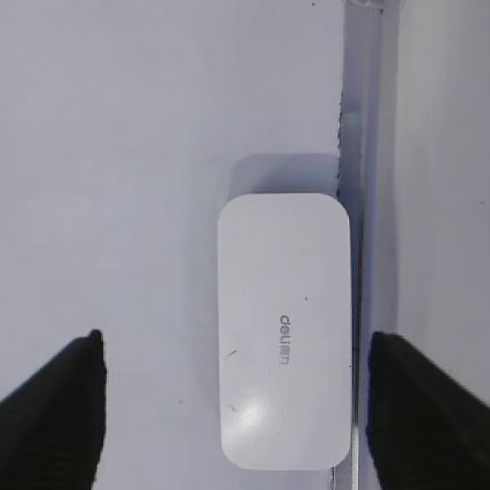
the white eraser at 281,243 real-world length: 131 mm
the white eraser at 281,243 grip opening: 61 mm
